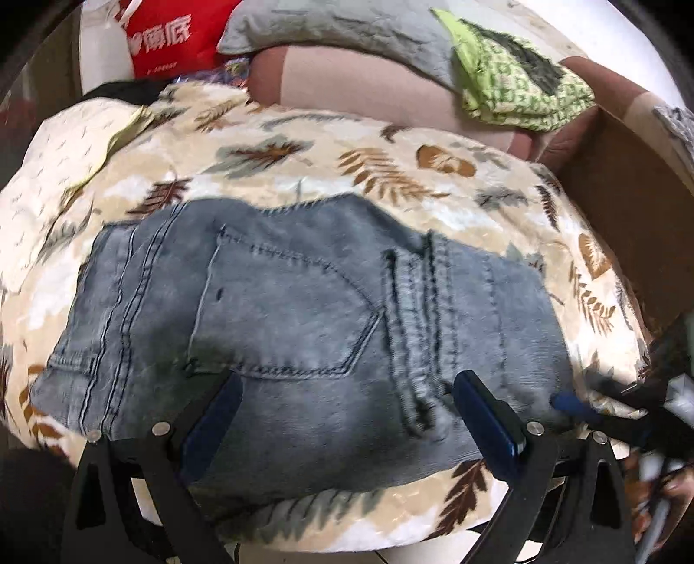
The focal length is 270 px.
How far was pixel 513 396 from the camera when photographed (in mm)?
172

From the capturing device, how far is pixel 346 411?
0.142m

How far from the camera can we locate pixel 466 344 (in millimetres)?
185

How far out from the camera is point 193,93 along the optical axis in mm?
411

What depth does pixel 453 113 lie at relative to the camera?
51.5cm

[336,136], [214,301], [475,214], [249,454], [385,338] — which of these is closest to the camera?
[249,454]

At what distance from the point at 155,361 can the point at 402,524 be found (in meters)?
0.189

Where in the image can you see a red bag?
[173,39]

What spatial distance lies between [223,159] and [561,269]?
0.503m

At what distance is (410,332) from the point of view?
7.21 inches

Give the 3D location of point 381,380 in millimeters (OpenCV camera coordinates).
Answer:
(22, 52, 163)

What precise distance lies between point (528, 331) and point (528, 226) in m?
0.221

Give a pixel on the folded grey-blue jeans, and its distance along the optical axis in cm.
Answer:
[303, 313], 18.3 cm

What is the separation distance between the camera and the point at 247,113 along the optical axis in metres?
0.432

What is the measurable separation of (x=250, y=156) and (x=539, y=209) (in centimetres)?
53.0

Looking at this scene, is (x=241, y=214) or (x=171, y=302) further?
(x=241, y=214)

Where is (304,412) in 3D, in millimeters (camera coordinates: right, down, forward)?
(-23, 62, 135)

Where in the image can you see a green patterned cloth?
[520, 96]

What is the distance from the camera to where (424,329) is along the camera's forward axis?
0.611ft

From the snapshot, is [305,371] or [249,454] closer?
[249,454]

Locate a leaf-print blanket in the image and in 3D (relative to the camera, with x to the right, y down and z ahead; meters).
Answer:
[390, 142], at (0.080, -0.281, 0.420)
